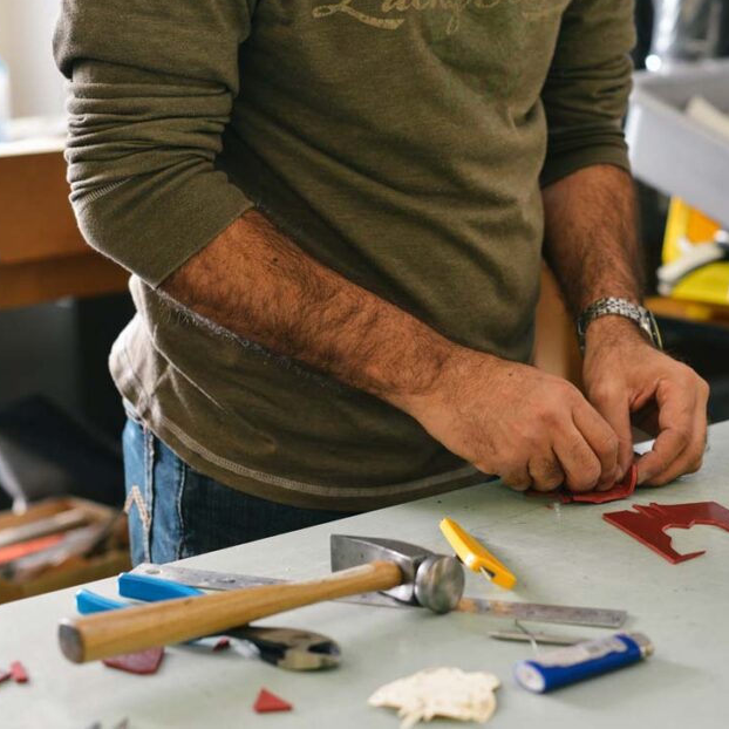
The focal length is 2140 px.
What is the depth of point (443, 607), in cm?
134.5
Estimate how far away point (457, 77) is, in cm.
165.4
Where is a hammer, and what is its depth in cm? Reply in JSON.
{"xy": [270, 599], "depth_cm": 128.6}
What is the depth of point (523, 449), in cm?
151.5
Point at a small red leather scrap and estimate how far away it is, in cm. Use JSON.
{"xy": [679, 518], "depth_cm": 149.8}
